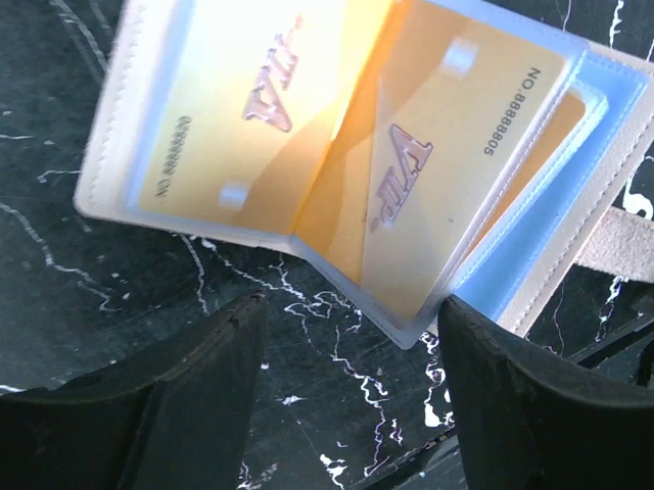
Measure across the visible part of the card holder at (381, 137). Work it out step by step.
Real size ≈ 13.2 cm
Edge pixels: (113, 53), (588, 228)
Size in the image = √((588 - 113)² + (228 - 53)²) = 506 px
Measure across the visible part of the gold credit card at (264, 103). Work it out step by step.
Real size ≈ 4.8 cm
Edge pixels: (174, 76), (337, 126)
Size in the image = √((337 - 174)² + (126 - 76)²) = 170 px
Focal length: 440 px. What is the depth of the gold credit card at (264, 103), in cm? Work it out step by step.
Distance from the camera = focal length · real size / size in the image = 440 · 4.8 / 170 = 12.4 cm
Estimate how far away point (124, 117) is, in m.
0.11
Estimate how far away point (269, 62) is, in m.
0.12
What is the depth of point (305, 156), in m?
0.14
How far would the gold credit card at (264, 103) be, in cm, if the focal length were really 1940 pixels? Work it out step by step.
Distance from the camera = focal length · real size / size in the image = 1940 · 4.8 / 170 = 54.8 cm
